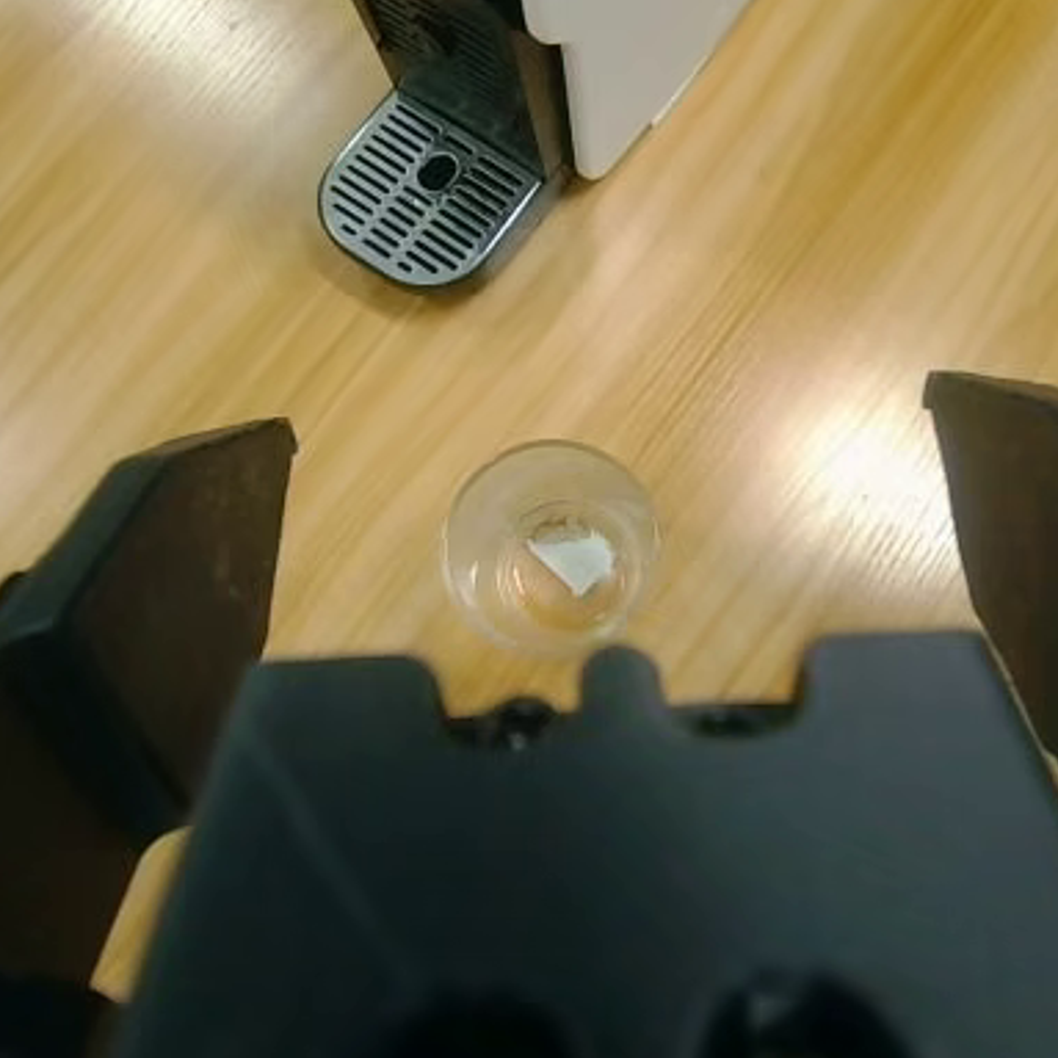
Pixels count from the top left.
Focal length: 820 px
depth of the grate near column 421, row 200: 355 millimetres
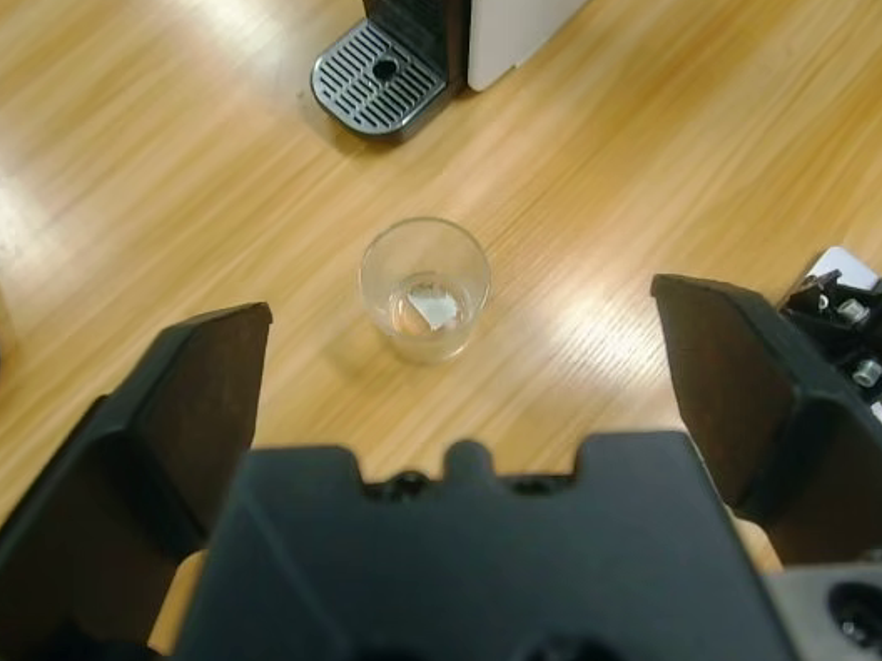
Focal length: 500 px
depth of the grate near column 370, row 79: 357 millimetres
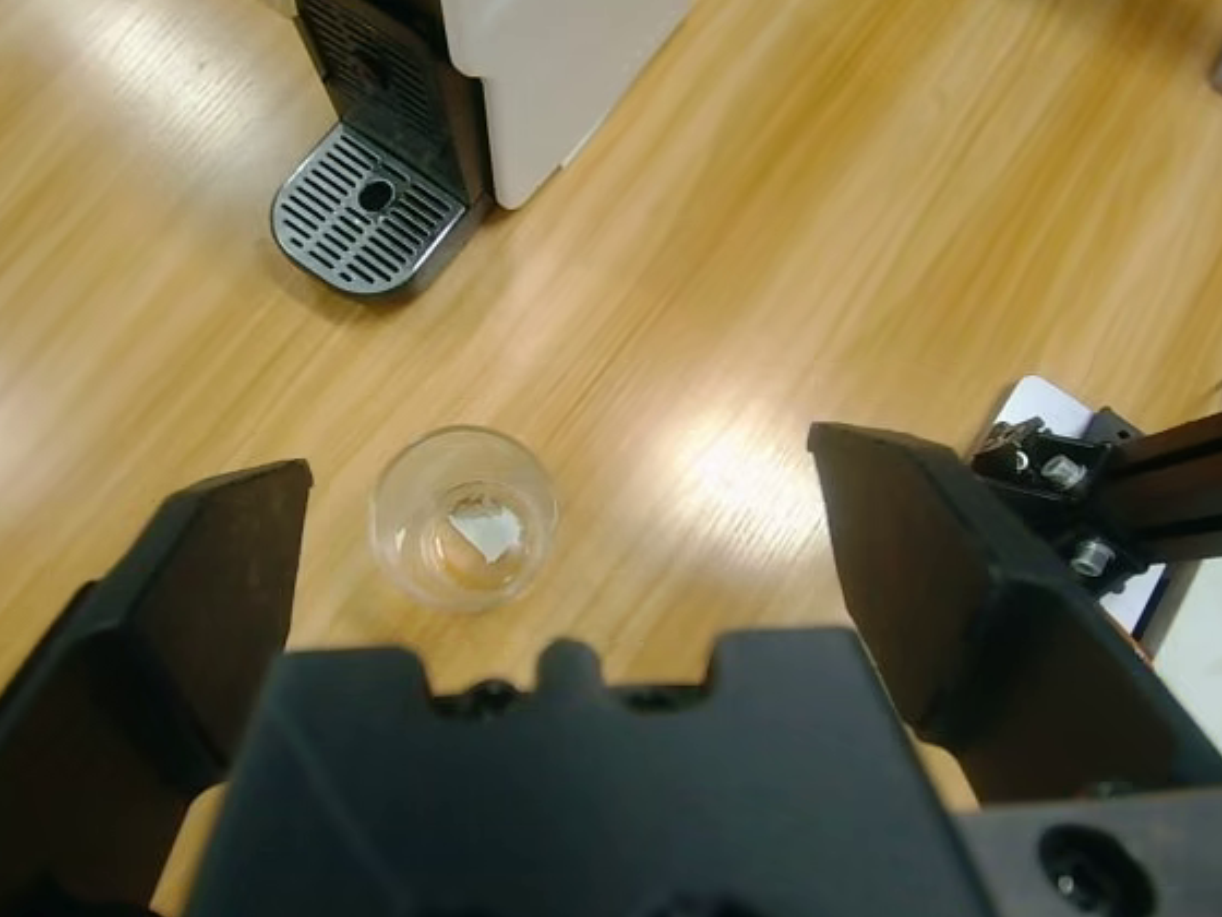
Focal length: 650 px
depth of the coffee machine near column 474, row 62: 241 millimetres
